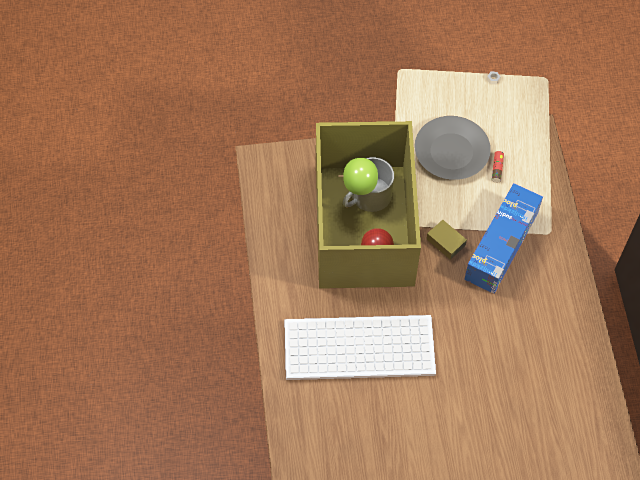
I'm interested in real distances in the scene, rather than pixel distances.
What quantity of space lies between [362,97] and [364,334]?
148.5cm

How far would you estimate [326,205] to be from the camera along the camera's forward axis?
275.0 centimetres

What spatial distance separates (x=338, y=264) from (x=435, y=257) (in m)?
0.246

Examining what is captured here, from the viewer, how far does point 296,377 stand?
2.550 meters

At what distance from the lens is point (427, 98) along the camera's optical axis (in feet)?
9.480

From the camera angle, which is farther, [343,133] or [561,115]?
[561,115]

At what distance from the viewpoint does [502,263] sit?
102.64 inches

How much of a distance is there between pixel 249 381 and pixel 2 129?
3.692 feet

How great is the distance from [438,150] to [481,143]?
0.096 meters

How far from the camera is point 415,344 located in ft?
8.471

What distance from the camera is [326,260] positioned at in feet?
8.360

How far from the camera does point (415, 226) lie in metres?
2.535

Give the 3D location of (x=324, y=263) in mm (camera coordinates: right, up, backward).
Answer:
(9, -47, -2559)

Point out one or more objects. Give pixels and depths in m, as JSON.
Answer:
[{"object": "block", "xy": [446, 239], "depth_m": 2.685}, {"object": "battery", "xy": [497, 166], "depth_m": 2.779}]

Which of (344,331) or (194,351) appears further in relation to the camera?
(194,351)

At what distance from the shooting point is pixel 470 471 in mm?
2472

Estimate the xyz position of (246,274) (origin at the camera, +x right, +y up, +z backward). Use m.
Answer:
(-0.210, -0.098, -3.639)

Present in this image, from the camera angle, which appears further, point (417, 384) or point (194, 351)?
point (194, 351)
